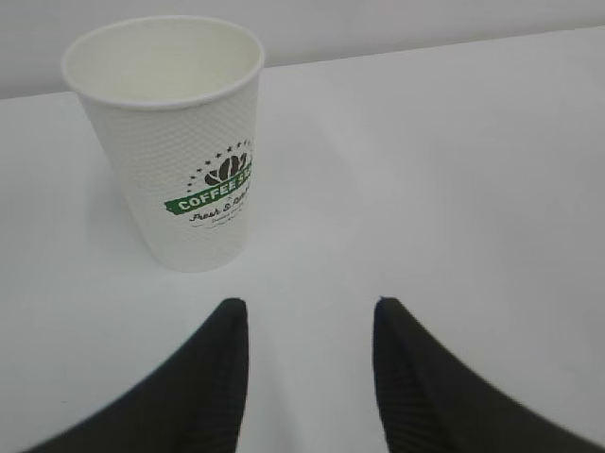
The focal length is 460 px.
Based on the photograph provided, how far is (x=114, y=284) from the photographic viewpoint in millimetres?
261

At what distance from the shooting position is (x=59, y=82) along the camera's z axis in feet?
1.326

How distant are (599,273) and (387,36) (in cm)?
31.4

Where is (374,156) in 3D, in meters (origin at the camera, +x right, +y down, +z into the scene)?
(0.054, -0.041, 0.349)

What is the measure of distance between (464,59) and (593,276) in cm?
27.8

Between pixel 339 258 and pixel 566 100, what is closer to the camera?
pixel 339 258

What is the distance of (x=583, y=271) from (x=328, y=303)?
0.149m

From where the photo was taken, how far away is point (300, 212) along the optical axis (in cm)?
30.4

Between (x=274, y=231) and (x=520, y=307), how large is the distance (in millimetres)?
145

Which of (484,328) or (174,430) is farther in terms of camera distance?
(484,328)

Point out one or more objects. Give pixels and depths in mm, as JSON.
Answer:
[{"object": "white tapered paper cup", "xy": [180, 142], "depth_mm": 186}]

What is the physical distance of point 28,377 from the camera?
22.1 centimetres

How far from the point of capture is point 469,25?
506mm

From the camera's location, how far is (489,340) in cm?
23.6

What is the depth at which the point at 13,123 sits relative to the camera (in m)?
0.385

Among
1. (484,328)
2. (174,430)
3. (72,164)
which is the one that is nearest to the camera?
(174,430)

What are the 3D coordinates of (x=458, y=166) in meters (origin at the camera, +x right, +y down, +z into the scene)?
(0.114, -0.033, 0.339)

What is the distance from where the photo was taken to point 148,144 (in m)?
0.185
